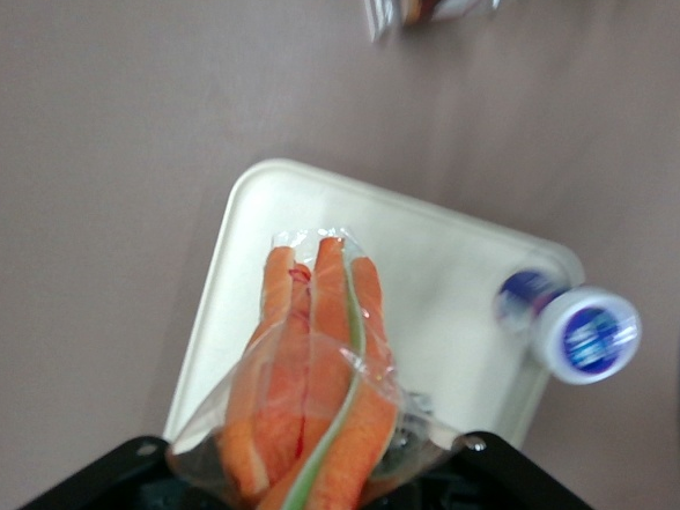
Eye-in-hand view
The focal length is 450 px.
> Checking: how far is the sandwich at column 319, row 374 from my camera right now? I need it in mm. Roughly is fine. Return JSON.
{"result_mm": 112}
> Depth comparison between the spot at pixel column 124, row 360 and the spot at pixel column 376, row 357: which is farther? Return JSON.
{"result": "spot at pixel column 124, row 360"}
> What distance is the tray at column 441, row 281 from the camera at? I need it in mm. Roughly is fine. Return JSON.
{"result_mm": 326}
> distance from camera to the spot at pixel column 678, row 167? I need it in mm. Roughly is fine. Return JSON.
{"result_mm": 323}
> Estimate how far from the lens the spot at pixel column 621, row 260 is. I need it in mm. Roughly is fine. Return JSON.
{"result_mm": 335}
> Please compute the straight-line distance between the sandwich at column 319, row 374 and the spot at pixel column 376, row 357. I need it in mm. Roughly is fine. Return JSON.
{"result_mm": 22}
